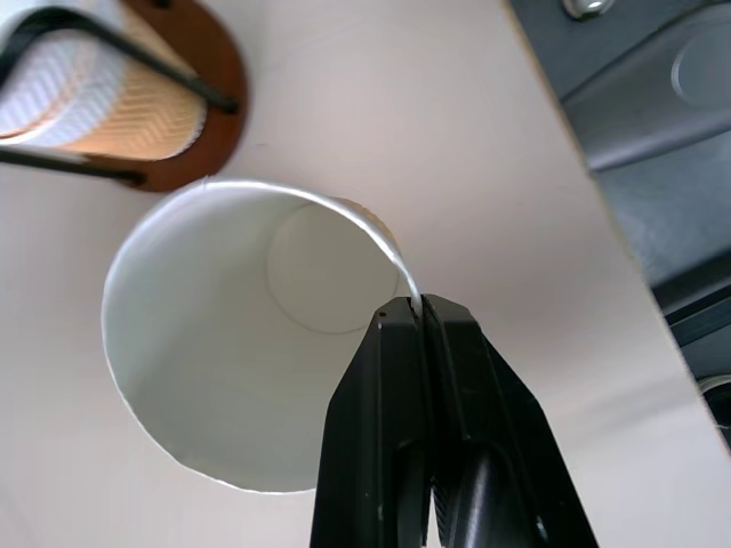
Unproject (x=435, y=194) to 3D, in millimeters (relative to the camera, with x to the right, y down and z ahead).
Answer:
(36, -43, 234)

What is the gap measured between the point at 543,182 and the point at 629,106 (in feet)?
0.65

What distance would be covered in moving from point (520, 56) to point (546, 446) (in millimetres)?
210

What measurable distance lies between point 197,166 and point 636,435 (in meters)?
0.28

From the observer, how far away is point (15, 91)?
0.12 metres

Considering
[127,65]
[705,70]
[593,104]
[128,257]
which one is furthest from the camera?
[593,104]

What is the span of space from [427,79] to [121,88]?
13.9 centimetres

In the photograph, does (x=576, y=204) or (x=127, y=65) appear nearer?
(x=127, y=65)

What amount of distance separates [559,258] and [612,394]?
0.08 metres

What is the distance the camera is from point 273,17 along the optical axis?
8.97 inches

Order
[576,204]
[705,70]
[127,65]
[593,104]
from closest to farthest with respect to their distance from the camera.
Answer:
[127,65] < [576,204] < [705,70] < [593,104]

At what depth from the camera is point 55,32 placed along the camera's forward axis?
12.4 centimetres

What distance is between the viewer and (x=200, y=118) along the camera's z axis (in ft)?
0.74

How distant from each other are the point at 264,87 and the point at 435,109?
0.297 ft

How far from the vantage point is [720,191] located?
2.832 feet

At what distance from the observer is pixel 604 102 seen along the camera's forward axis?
0.37 metres

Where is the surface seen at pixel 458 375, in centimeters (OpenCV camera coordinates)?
(1.3, 1.4, 6.5)

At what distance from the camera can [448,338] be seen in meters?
0.07

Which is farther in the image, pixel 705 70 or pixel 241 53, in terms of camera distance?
pixel 705 70

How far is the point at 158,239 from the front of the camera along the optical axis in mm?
108

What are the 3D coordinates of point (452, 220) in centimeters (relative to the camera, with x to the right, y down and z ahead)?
(4.5, -2.9, 23.5)

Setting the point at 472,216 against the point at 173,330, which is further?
the point at 472,216

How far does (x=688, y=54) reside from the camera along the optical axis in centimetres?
31.4
